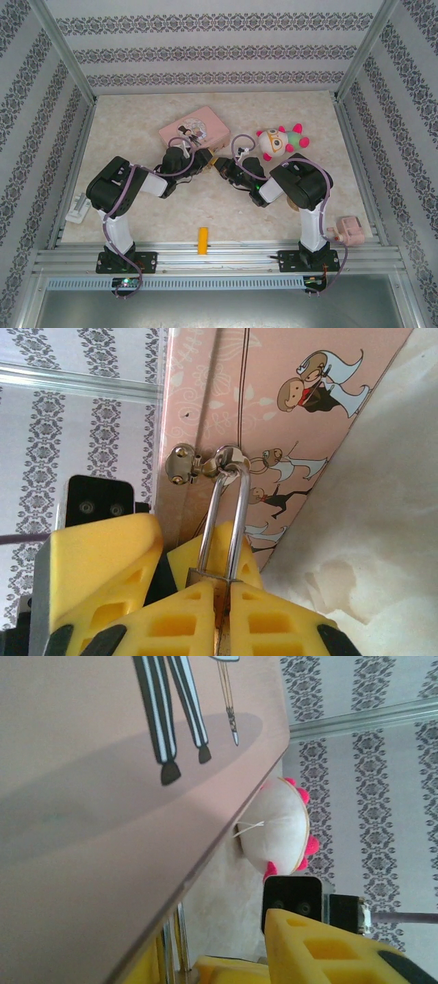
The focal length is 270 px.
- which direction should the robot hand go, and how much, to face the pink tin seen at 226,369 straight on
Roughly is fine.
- 0 cm to the right, 7 cm up
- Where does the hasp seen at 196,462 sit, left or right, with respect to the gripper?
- left
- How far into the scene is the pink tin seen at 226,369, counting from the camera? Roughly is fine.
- approx. 10 cm
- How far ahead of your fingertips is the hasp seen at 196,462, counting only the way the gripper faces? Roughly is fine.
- approx. 4 cm
